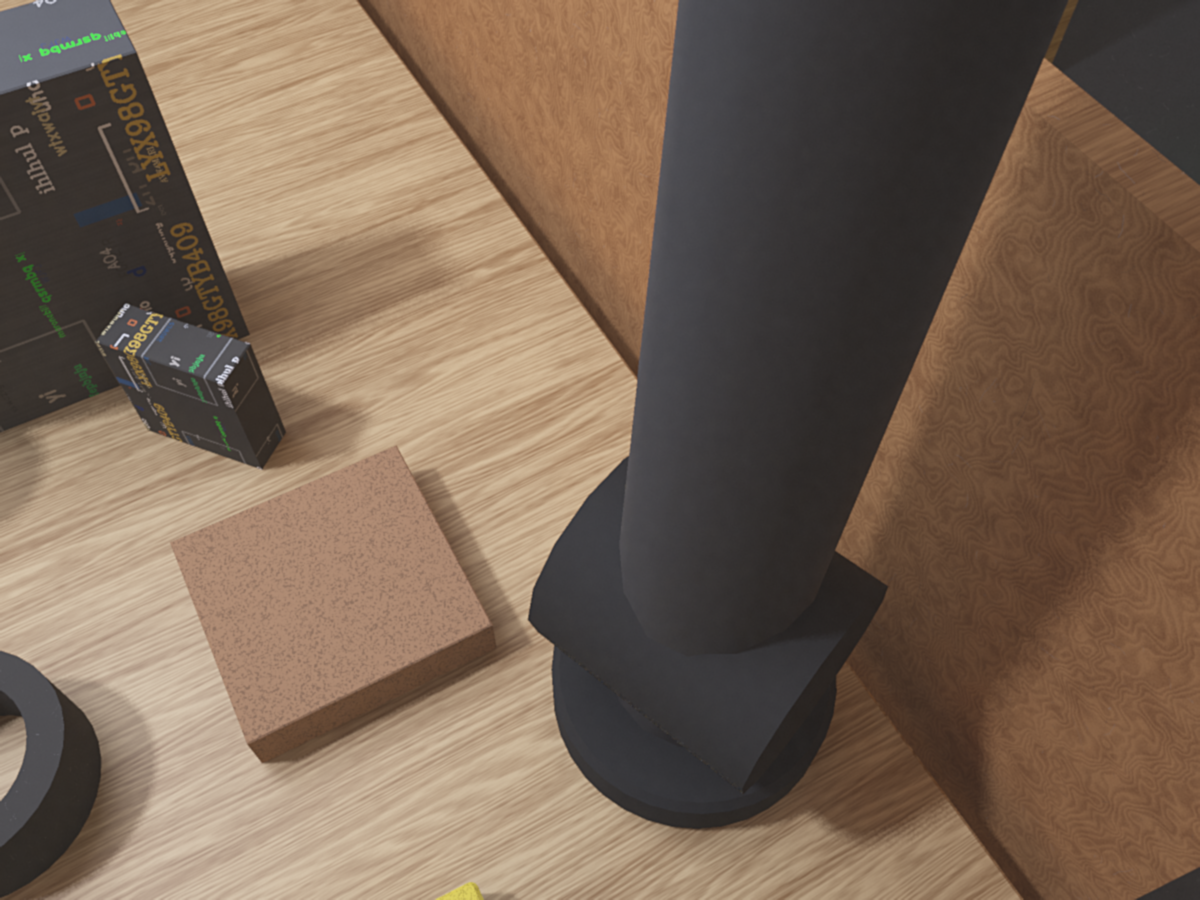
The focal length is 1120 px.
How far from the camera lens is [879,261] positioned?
10.38 inches

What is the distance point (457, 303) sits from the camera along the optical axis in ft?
2.374

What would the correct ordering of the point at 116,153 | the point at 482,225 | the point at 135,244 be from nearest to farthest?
the point at 116,153 → the point at 135,244 → the point at 482,225

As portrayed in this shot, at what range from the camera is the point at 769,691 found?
432 mm

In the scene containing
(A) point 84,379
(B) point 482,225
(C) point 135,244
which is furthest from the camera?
(B) point 482,225

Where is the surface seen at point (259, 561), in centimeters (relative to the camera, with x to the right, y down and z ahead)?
(-17.9, 5.8, 58.6)

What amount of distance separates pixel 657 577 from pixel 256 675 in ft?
0.804

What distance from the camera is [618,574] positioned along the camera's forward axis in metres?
0.458

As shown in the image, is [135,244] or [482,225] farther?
[482,225]

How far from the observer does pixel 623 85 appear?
0.593 meters

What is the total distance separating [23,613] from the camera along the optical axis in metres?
0.602

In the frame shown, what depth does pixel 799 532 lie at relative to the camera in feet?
1.209

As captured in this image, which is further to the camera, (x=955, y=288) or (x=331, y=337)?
(x=331, y=337)

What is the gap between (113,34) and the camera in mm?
534

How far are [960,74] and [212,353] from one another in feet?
1.515

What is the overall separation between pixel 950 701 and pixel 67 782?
0.427 m

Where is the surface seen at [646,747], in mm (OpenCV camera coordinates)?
(22, 141, 530)

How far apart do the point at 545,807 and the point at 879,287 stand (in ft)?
1.191

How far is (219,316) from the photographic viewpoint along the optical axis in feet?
2.237

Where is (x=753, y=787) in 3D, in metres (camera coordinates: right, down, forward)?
(0.071, 0.157, 0.520)

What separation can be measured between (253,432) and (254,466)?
0.102 ft

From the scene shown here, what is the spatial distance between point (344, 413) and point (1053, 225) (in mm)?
438

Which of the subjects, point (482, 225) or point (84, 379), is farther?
point (482, 225)
